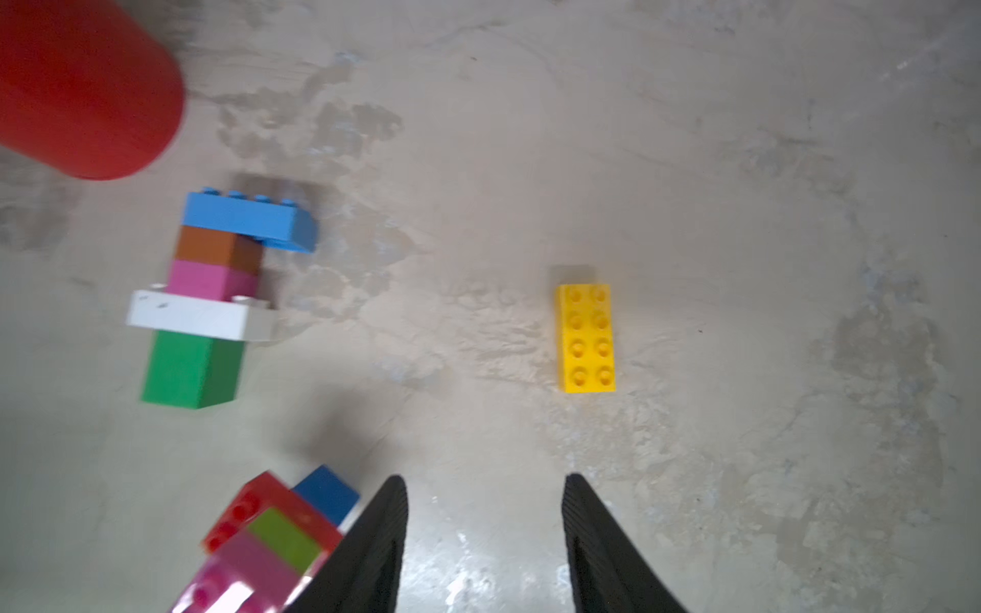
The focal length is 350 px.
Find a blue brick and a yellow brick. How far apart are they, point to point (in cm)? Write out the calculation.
Blue brick: at (328, 494), depth ≈ 20.7 cm
Yellow brick: at (584, 335), depth ≈ 22.2 cm
Offset in the image plane ≈ 18.1 cm
Depth offset = 22.2 - 20.7 = 1.5 cm
Straight-line distance = √(offset in the image plane² + depth offset²) = √(18.1² + 1.5²) = 18.2 cm
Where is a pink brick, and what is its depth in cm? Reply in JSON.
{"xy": [212, 282], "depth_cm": 20.3}
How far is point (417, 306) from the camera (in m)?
0.239
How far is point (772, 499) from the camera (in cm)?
23.9
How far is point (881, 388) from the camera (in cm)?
24.9
